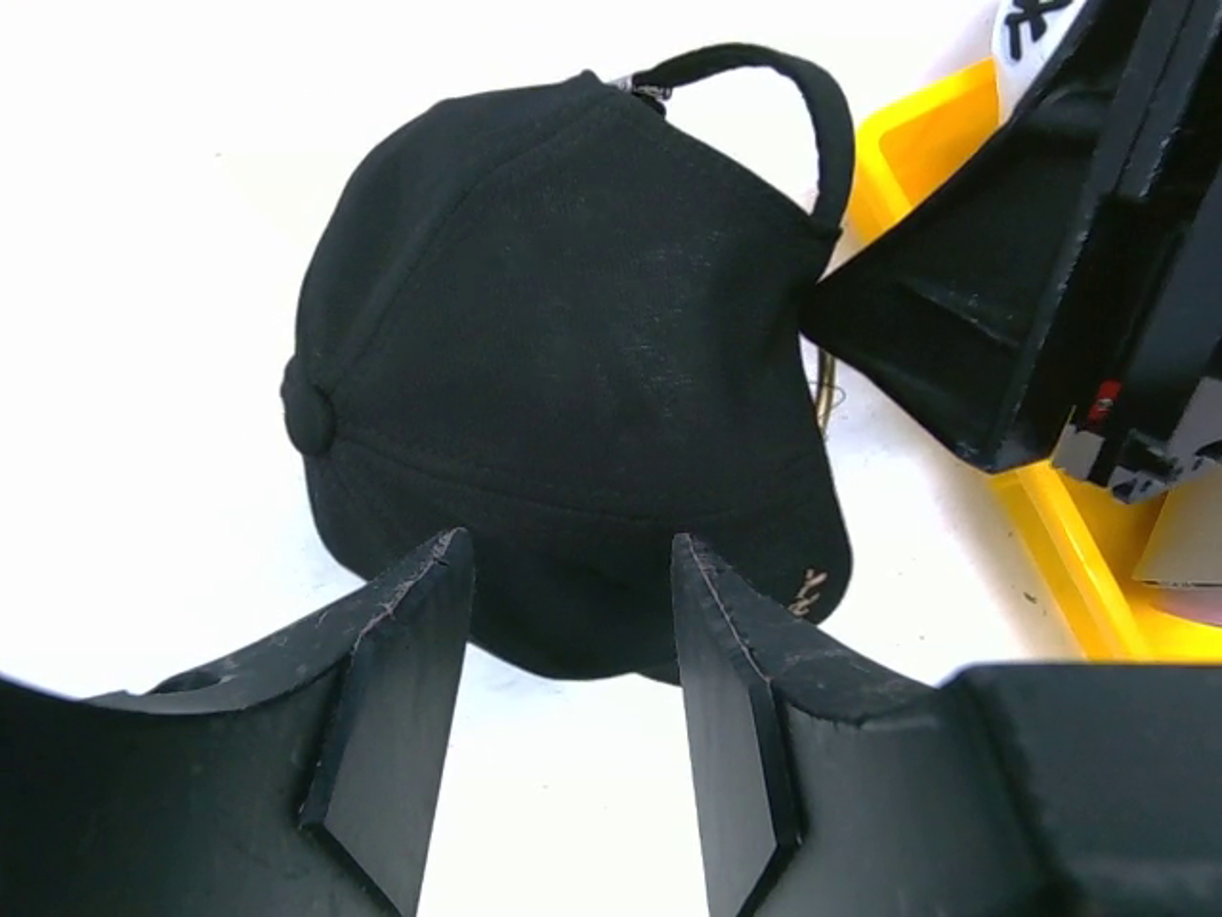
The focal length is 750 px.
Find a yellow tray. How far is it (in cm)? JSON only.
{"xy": [1083, 539], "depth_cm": 32.9}
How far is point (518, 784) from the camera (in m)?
0.381
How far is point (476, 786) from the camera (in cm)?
38.1
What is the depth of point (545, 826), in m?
0.380
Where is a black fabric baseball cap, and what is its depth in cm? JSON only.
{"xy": [545, 362], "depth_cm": 15.1}
